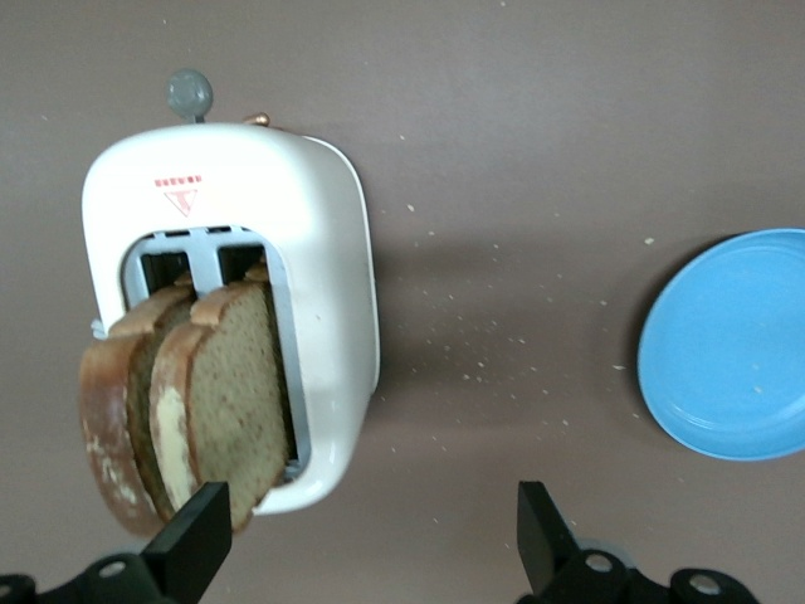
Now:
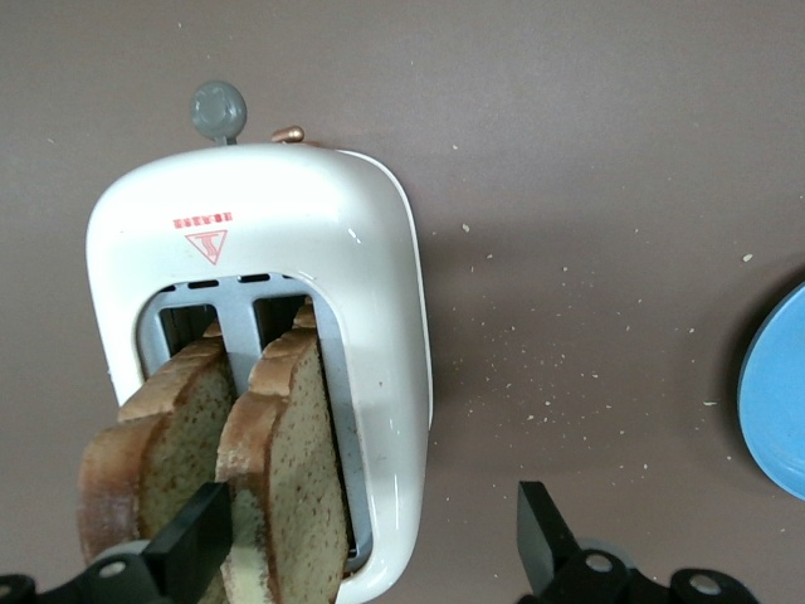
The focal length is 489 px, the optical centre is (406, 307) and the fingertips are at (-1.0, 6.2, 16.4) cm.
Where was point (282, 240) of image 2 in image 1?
[241, 199]
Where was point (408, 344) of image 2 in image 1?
[345, 290]
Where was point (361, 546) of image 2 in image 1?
[297, 466]
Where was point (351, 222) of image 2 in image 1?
[297, 187]
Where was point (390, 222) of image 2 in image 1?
[335, 193]
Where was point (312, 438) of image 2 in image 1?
[243, 364]
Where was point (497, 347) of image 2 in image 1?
[437, 314]
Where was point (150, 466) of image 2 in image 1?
[135, 368]
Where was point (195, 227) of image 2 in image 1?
[172, 186]
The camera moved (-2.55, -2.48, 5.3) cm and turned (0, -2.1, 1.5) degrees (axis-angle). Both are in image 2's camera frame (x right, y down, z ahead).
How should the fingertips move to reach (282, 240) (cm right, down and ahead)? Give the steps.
Match in image 1: (241, 199)
Lens distortion: small
With the camera's turn undone = (241, 199) rotated by (0, 2.1, -1.5) degrees = (258, 204)
Parallax in y = 204 - 240 = -36 px
Pixels from centre = 204 - 307 = -103 px
Depth = (focal length * move down - pixels from centre * move ahead) / parallax = (489 * (-2.48) - (-103) * 5.3) / (-36) = (-1212.72 - (-545.9)) / (-36) = -666.82 / (-36) = 18.5 cm
Right of the camera = (x - centre x) * depth / focal length = (282 - 406) * 18.5 / 489 = -4.7 cm
Down from the camera = (y - centre y) * depth / focal length = (240 - 307) * 18.5 / 489 = -2.5 cm
From the fingertips = (right, down, depth) - fingertips = (-4.7, -2.5, 18.5) - (-1.0, 6.2, 16.4) = (-3.7, -8.7, 2.1) cm
If I closed now, would that point be between the fingertips? no
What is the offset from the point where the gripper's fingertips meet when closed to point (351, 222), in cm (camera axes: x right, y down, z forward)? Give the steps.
Match in image 1: (297, 187)
Lens distortion: small
With the camera's turn undone = (297, 187) rotated by (0, 2.1, -1.5) degrees = (313, 191)
Parallax in x = 313 - 351 = -38 px
Pixels from centre = 313 - 406 = -93 px
Depth = (focal length * move right - pixels from centre * move ahead) / parallax = (489 * (-2.55) - (-93) * 5.3) / (-38) = (-1246.95 - (-492.9)) / (-38) = -754.05 / (-38) = 19.8 cm
Right of the camera = (x - centre x) * depth / focal length = (351 - 406) * 19.8 / 489 = -2.2 cm
Down from the camera = (y - centre y) * depth / focal length = (222 - 307) * 19.8 / 489 = -3.4 cm
From the fingertips = (right, down, depth) - fingertips = (-2.2, -3.4, 19.8) - (-1.0, 6.2, 16.4) = (-1.2, -9.6, 3.4) cm
If I closed now, would that point be between the fingertips? no
